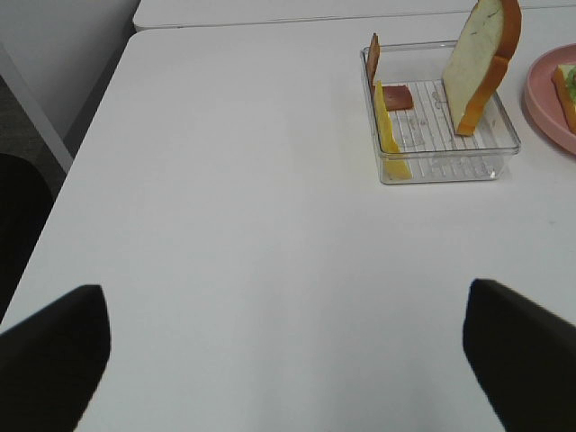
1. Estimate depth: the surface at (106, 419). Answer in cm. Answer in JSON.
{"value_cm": 33}
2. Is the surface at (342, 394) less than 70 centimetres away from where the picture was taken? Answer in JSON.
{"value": true}
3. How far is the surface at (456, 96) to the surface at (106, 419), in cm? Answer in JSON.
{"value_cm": 47}
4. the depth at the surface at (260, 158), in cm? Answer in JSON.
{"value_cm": 50}
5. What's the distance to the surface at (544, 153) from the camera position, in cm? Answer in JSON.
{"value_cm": 48}
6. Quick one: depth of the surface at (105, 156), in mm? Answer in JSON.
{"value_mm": 516}
